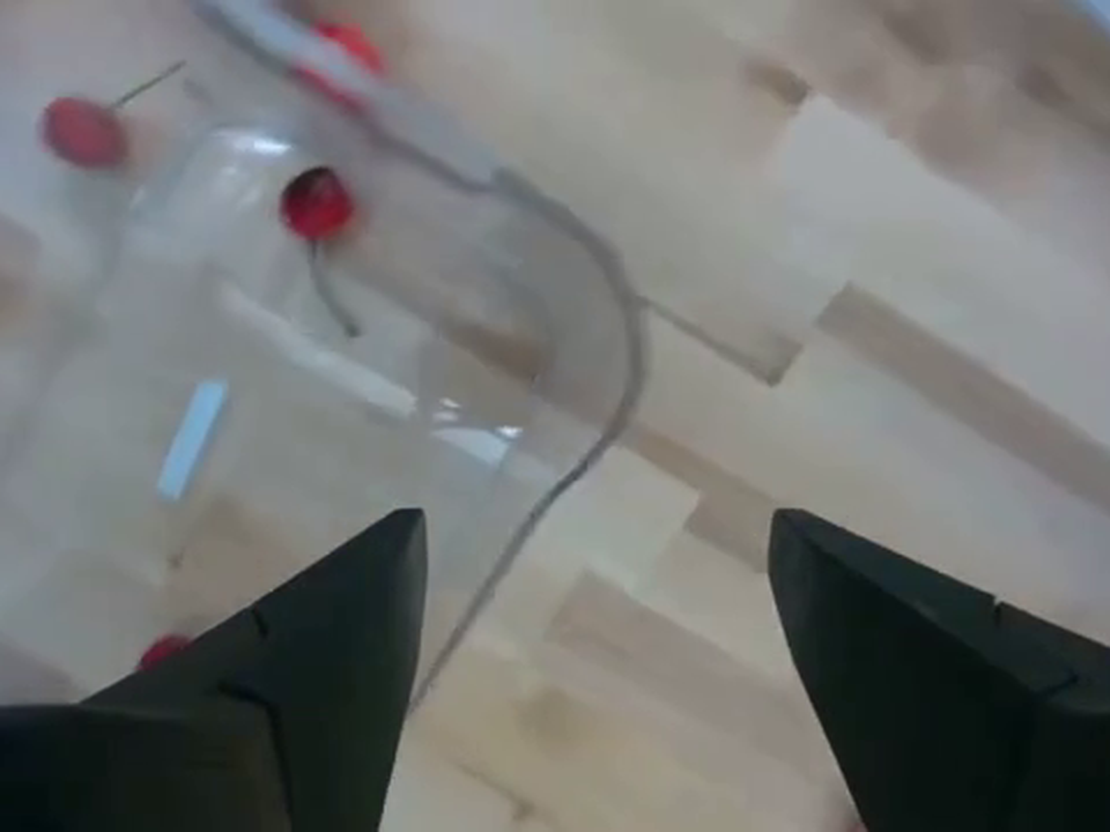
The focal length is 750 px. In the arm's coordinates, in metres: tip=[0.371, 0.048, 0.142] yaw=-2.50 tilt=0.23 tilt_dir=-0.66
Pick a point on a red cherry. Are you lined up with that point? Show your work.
Red cherry: at (84, 137)
Spot straight below the gripper: (603, 407)
Offset right in the picture ≈ -0.166 m
Offset up in the picture ≈ 0.088 m
Picture right, in the arm's axes = (cos(yaw), sin(yaw)) = (cos(-2.50), sin(-2.50)) = (-0.801, -0.598)
Picture up, in the arm's axes = (-sin(yaw), cos(yaw)) = (0.598, -0.801)
Move = offset right × picture right + offset up × picture up = -0.166 × (-0.801, -0.598) + 0.088 × (0.598, -0.801) = (0.186, 0.029) m
Goal = tip + move = (0.371, 0.048) + (0.186, 0.029) = (0.557, 0.077) m
Length of the move = √(0.186² + 0.029²) = 0.188 m
Lined up (within 0.02 m)? 0.188 ≥ 0.02, so no
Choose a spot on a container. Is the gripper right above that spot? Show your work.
Container: at (142, 389)
Spot straight below the gripper: (603, 407)
Offset right in the picture ≈ -0.159 m
Offset up in the picture ≈ 0.006 m
Picture right, in the arm's axes = (cos(yaw), sin(yaw)) = (cos(-2.50), sin(-2.50)) = (-0.801, -0.598)
Picture up, in the arm's axes = (-sin(yaw), cos(yaw)) = (0.598, -0.801)
Move = offset right × picture right + offset up × picture up = -0.159 × (-0.801, -0.598) + 0.006 × (0.598, -0.801) = (0.131, 0.090) m
Goal = tip + move = (0.371, 0.048) + (0.131, 0.090) = (0.502, 0.138) m
Length of the move = √(0.131² + 0.090²) = 0.159 m
Lined up (within 0.02 m)? 0.159 ≥ 0.02, so no
